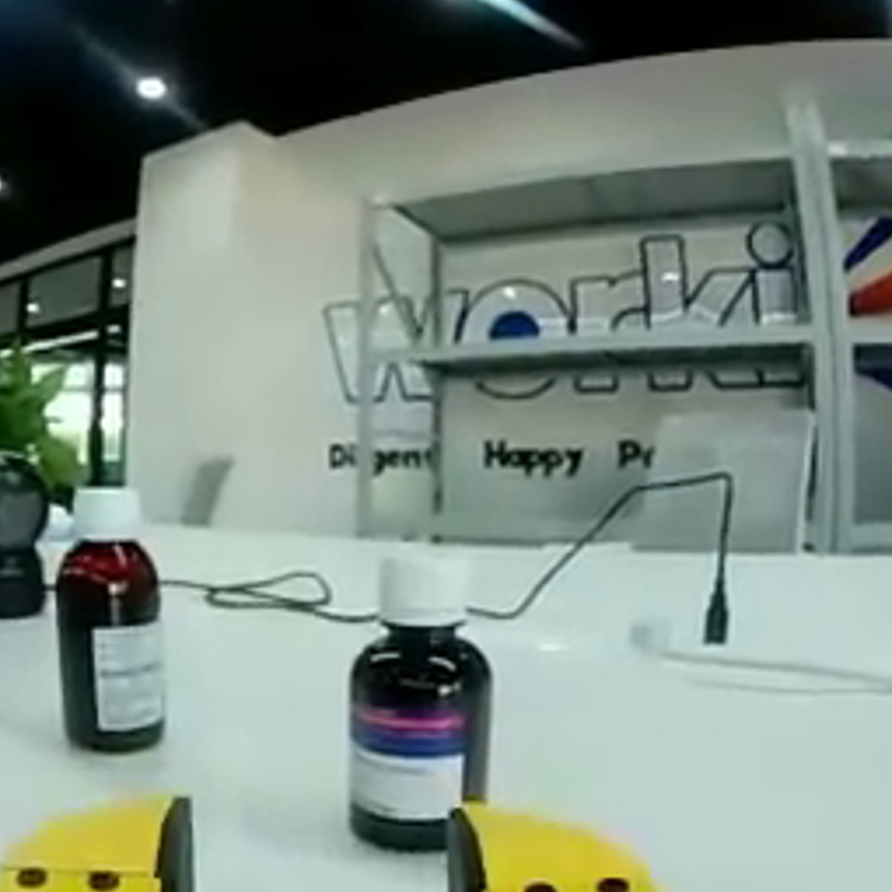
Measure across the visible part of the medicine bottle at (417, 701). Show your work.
True size: about 4.5 cm
Endpoints: (348, 701), (491, 701)
Size in pixels = 491 - 348 = 143 px
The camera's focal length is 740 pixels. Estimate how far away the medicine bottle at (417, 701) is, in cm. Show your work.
Distance from the camera = focal length * true size / size in pixels = 740 * 4.5 / 143 = 23.3 cm
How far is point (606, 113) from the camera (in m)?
2.594
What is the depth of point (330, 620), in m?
0.611
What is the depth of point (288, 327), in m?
3.266
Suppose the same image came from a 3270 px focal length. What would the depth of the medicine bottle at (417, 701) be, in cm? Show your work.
Distance from the camera = focal length * true size / size in pixels = 3270 * 4.5 / 143 = 102.9 cm
